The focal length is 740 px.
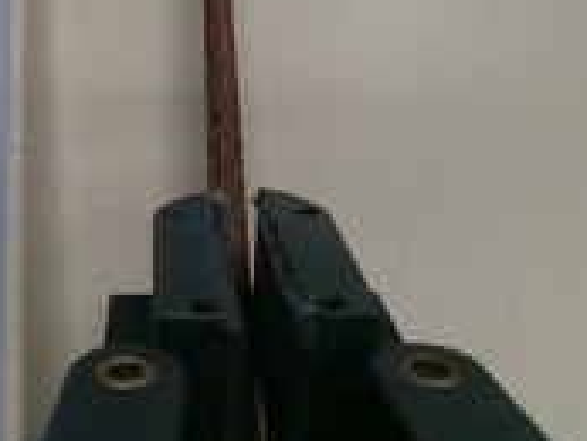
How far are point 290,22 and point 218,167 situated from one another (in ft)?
0.197

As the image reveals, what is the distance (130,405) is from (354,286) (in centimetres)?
2.9

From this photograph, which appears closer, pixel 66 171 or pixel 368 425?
pixel 368 425

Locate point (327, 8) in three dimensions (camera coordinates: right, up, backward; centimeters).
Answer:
(0.7, 4.7, -16.8)

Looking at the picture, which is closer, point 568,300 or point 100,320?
point 100,320

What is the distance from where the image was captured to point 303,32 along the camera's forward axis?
162mm

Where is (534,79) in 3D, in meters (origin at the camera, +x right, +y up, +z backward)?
(0.051, 0.031, -0.171)

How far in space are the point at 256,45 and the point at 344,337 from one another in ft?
0.307

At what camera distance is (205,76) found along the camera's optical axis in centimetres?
14.0

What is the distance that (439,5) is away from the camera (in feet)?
0.587

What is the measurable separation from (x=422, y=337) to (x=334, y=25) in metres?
0.075

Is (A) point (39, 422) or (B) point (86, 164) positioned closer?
(A) point (39, 422)

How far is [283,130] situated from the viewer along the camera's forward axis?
0.144 metres

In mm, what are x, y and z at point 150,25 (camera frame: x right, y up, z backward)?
(-30, 41, -152)

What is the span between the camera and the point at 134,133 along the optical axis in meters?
0.134

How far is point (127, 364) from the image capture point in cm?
7.1

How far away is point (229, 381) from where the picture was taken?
7.8 centimetres

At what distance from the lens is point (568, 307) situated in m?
0.137

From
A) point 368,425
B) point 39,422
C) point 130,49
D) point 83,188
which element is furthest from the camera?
point 130,49

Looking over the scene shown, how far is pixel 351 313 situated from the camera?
77 mm

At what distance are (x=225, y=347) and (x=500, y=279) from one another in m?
0.073

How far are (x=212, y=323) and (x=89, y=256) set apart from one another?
4.8cm

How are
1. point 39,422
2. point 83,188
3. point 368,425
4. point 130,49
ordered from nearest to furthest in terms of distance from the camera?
point 368,425 → point 39,422 → point 83,188 → point 130,49
